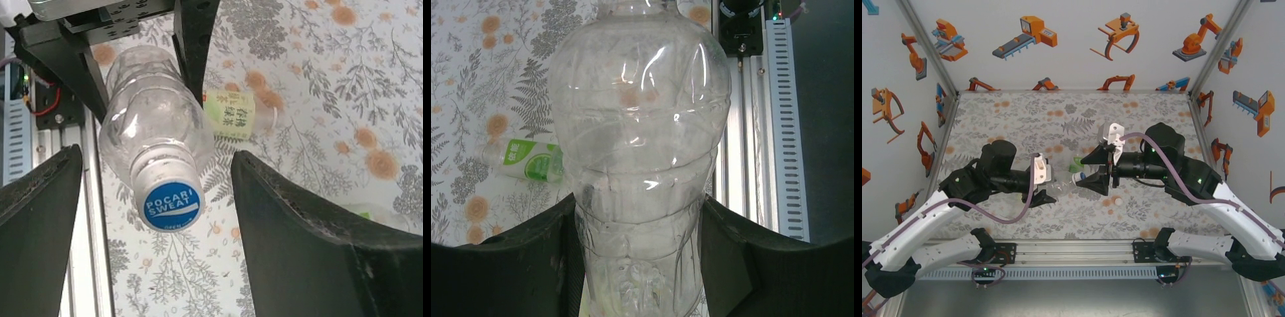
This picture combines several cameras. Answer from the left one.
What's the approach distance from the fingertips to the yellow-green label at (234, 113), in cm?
24.6 centimetres
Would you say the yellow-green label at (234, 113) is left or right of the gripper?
Right
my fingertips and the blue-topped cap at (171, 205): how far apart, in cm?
3.0 centimetres
